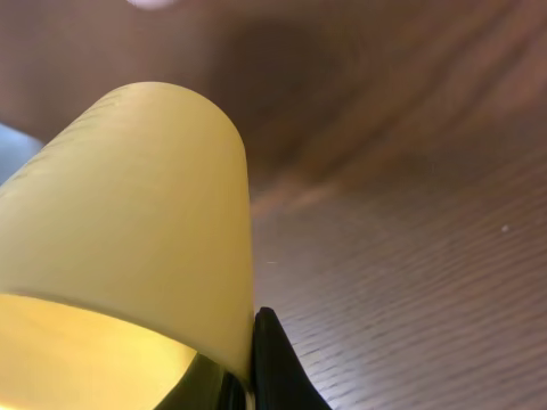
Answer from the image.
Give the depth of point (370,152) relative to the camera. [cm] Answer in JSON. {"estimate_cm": 21.6}
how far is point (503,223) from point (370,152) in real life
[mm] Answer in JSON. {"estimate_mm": 77}
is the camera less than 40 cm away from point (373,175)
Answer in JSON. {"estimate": true}
